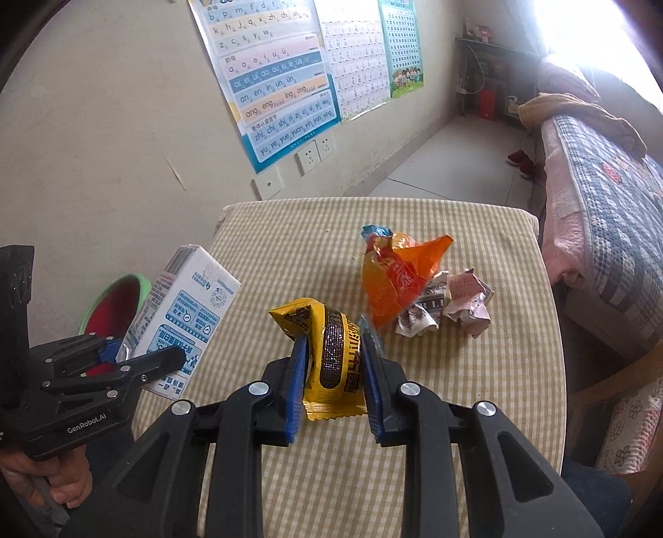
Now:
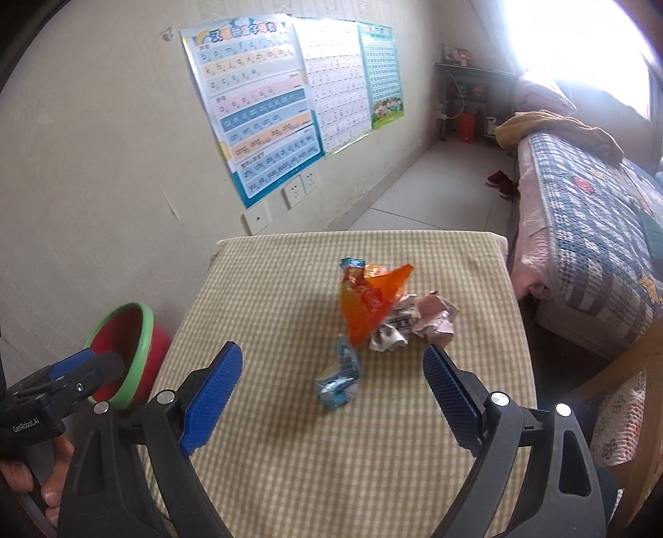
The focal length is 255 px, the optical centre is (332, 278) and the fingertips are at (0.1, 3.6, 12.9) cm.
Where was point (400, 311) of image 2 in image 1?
[430, 290]
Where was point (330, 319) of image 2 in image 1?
[349, 295]
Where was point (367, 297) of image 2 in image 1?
[395, 271]
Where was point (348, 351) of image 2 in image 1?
[371, 334]
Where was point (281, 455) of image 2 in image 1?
[288, 452]
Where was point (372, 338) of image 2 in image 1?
[399, 320]
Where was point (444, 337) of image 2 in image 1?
[480, 323]
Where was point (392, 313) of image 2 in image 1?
[423, 292]
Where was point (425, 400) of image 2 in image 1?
[455, 394]
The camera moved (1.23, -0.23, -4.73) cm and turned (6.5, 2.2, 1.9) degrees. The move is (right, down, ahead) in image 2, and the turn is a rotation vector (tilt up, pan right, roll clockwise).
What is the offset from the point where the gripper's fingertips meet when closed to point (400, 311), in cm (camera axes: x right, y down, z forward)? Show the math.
Same point in image 1: (430, 290)
Lens distortion: too large to triangulate
Depth by eye ≈ 31.3 cm
Right of the camera ≈ 8.6 cm
Down from the camera ≈ 4.1 cm
Offset = (right, down, depth) − fingertips = (8.6, 4.1, 31.3) − (0.1, 3.6, 12.9) = (8.5, 0.5, 18.4) cm
If I closed now, would that point be between the fingertips? no
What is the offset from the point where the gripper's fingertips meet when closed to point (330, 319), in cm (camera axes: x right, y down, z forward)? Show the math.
Same point in image 1: (349, 295)
Lens distortion: small
Corrected for the turn = (349, 295) rotated by (-6.5, -2.2, -1.9) degrees = (340, 324)
Shift in x = 340 − 330 = 10 px
Pixels from centre = 340 − 332 = 8 px
Depth = (focal length × move right − pixels from centre × move ahead) / shift = (255 × 1.23 − 8 × (-4.73)) / 10 = (313.65 − (-37.84)) / 10 = 351.49 / 10 = 35.1 cm
Right of the camera = (x − centre x) × depth / focal length = (330 − 332) × 35.1 / 255 = -0.3 cm
Down from the camera = (y − centre y) × depth / focal length = (319 − 278) × 35.1 / 255 = 5.6 cm
Offset = (right, down, depth) − fingertips = (-0.3, 5.6, 35.1) − (0.1, 3.6, 12.9) = (-0.4, 2.0, 22.2) cm
If I closed now, would that point be between the fingertips? no
